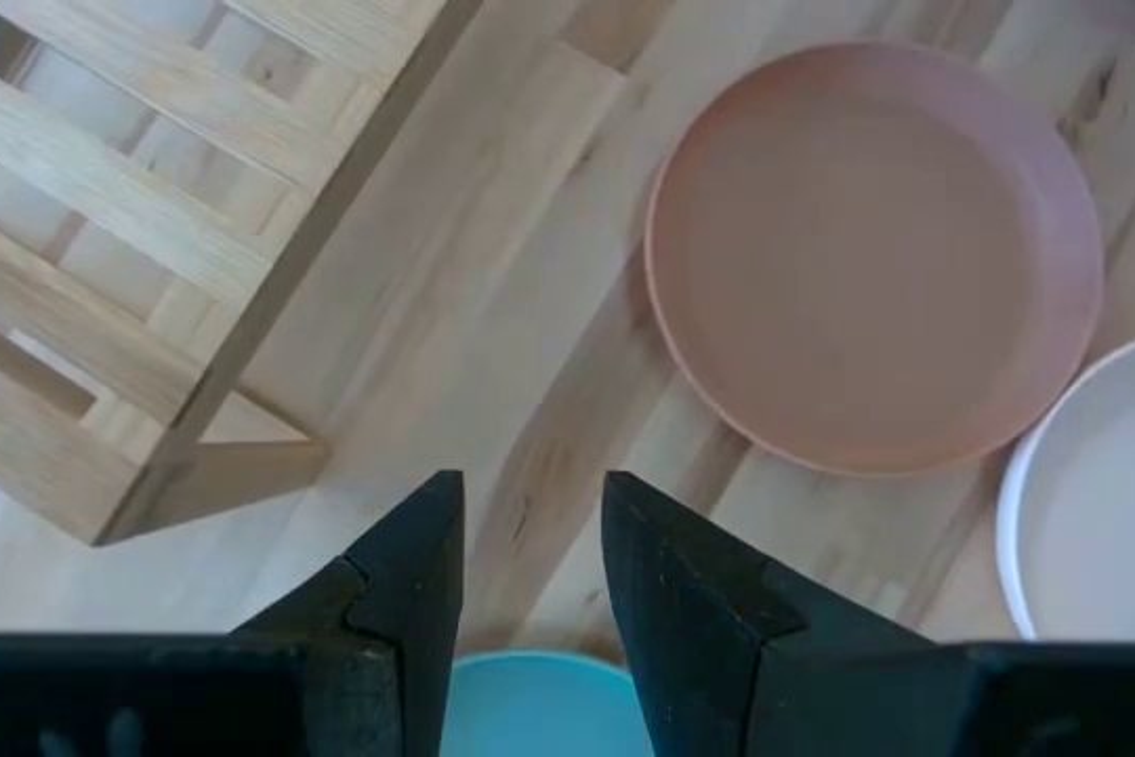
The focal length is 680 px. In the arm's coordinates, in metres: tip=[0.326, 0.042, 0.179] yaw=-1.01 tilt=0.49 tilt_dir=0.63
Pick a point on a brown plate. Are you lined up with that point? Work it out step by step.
Brown plate: at (875, 234)
Where the gripper would land: (522, 488)
Gap right in the picture ≈ 0.160 m
Gap up in the picture ≈ 0.112 m
Picture right, in the arm's axes = (cos(yaw), sin(yaw)) = (cos(-1.01), sin(-1.01)) = (0.532, -0.847)
Picture up, in the arm's axes = (-sin(yaw), cos(yaw)) = (0.847, 0.532)
Move = gap right × picture right + gap up × picture up = 0.160 × (0.532, -0.847) + 0.112 × (0.847, 0.532) = (0.180, -0.076) m
New position = tip + move = (0.326, 0.042) + (0.180, -0.076) = (0.506, -0.034) m
Length of the move = √(0.180² + (-0.076)²) = 0.195 m
Lined up (within 0.02 m)? 0.195 ≥ 0.02, so no
